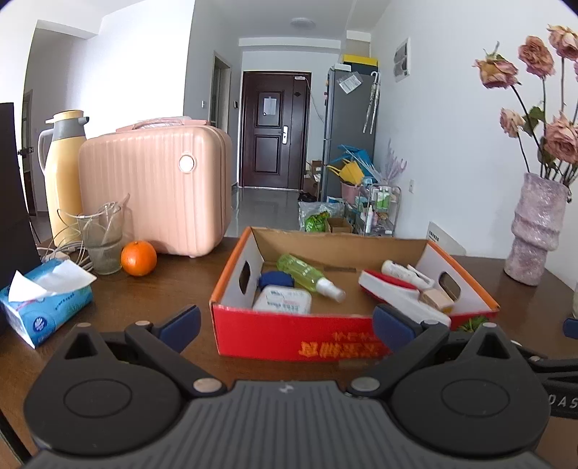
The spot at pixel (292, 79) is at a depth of 398.3 centimeters.
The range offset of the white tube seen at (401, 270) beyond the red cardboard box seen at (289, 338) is 16.9 centimeters.
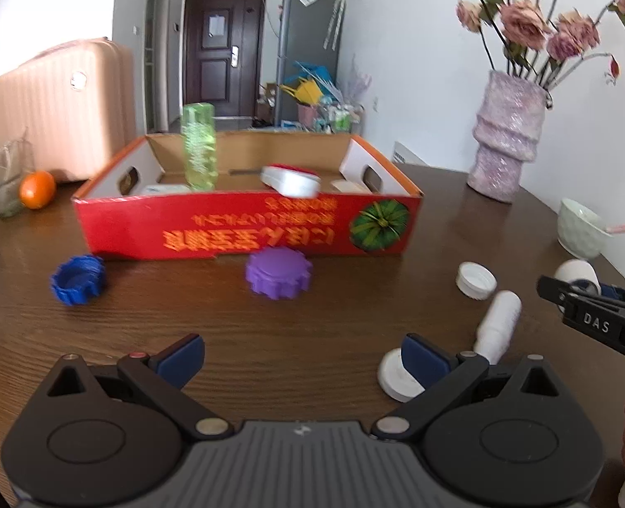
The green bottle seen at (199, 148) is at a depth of 27.7 centimeters.
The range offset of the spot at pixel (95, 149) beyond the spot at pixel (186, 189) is 6.4 centimeters.
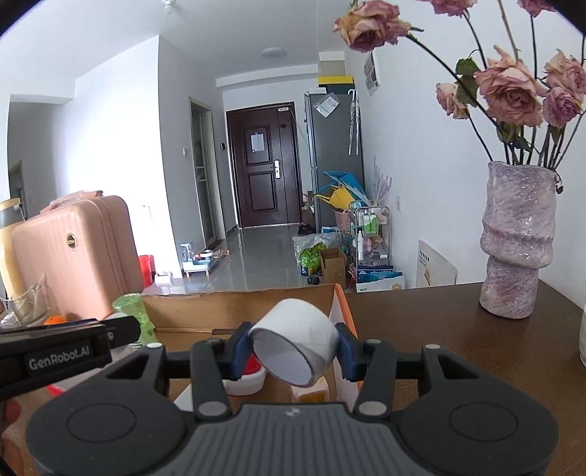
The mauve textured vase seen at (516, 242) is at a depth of 29.0 centimeters.
